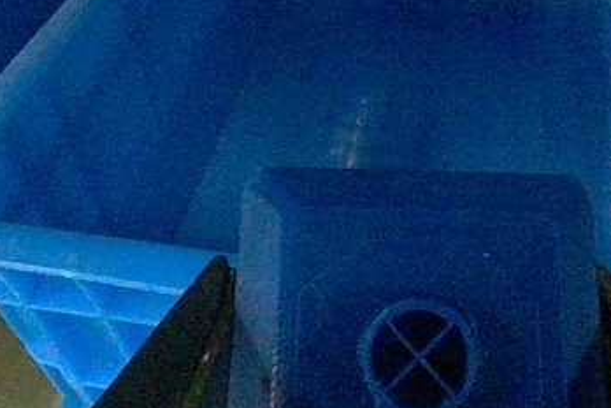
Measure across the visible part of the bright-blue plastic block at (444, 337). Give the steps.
Actual size ≈ 4.0 cm
Opposite edges: (236, 337), (599, 337)
Size in pixels = 599 − 236 = 363 px
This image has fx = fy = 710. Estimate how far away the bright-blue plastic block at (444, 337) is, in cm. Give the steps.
Distance from the camera = focal length × actual size / size in pixels = 710 × 4.0 / 363 = 7.8 cm
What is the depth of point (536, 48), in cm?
52.3
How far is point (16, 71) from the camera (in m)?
0.272
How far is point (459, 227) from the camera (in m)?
0.076
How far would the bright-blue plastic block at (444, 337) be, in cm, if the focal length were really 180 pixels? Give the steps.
Distance from the camera = focal length × actual size / size in pixels = 180 × 4.0 / 363 = 2.0 cm
